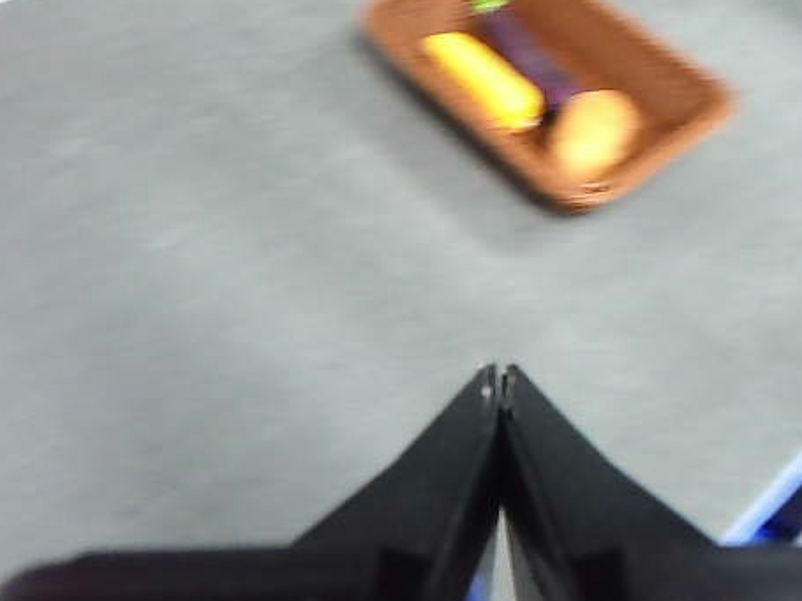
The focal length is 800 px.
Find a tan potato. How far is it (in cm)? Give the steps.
Location: (598, 124)
Edges: (559, 113), (628, 153)
Apparent span = √((628 - 559)² + (153 - 113)²) = 80 px
True span ≈ 6.5 cm
Distance from the camera = focal length × true span / apparent span = 800 × 6.5 / 80 = 65.0 cm
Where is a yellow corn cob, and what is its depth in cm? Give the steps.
Location: (504, 92)
Edges: (444, 33), (535, 124)
Apparent span = √((535 - 444)² + (124 - 33)²) = 129 px
True span ≈ 11.2 cm
Distance from the camera = focal length × true span / apparent span = 800 × 11.2 / 129 = 69.5 cm
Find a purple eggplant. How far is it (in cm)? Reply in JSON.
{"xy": [504, 30], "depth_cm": 71.1}
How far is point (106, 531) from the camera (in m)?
0.47
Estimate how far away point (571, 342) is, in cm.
56.8
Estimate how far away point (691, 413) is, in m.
0.54
